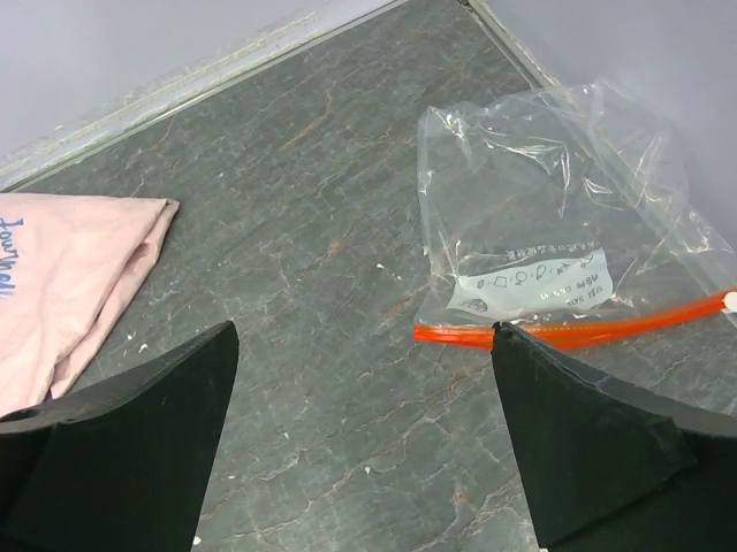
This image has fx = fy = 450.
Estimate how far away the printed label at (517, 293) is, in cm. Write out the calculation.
Physical size ≈ 13.0 cm
Edges: (449, 308), (610, 275)
Size in pixels = √((610 − 449)² + (308 − 275)²) = 164 px
Distance from the camera = focal length × physical size ÷ size in pixels = 450 × 13.0 ÷ 164 = 35.7 cm
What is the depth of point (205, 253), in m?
0.51
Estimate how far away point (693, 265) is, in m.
0.36
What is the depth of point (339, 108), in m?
0.56
